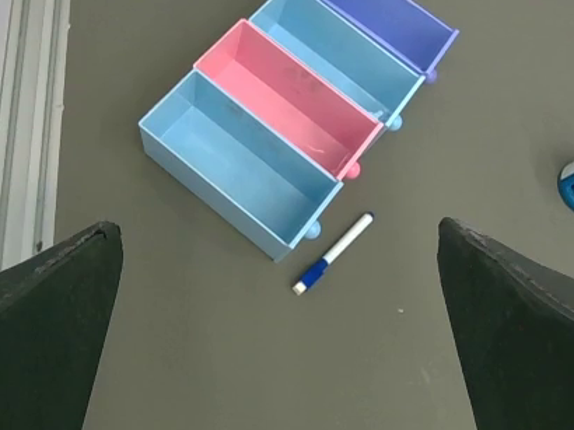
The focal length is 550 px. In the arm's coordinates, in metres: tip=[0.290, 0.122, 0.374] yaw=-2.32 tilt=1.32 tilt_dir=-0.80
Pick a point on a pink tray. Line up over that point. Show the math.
Pink tray: pixel (245, 63)
Spot straight below the gripper: (206, 362)
Gap right in the image ≈ 0.023 m
Gap up in the image ≈ 0.291 m
Image right, in the arm's axes = (cos(yaw), sin(yaw)) = (cos(-2.32), sin(-2.32)) = (-0.681, -0.732)
Image up, in the arm's axes = (-sin(yaw), cos(yaw)) = (0.732, -0.681)
Move = gap right × image right + gap up × image up = 0.023 × (-0.681, -0.732) + 0.291 × (0.732, -0.681) = (0.197, -0.215) m
Target = tip + move = (0.290, 0.122) + (0.197, -0.215) = (0.487, -0.093) m
Distance to move = √(0.197² + (-0.215)²) = 0.292 m
Lined up already (within 0.02 m)? 0.292 ≥ 0.02, so no
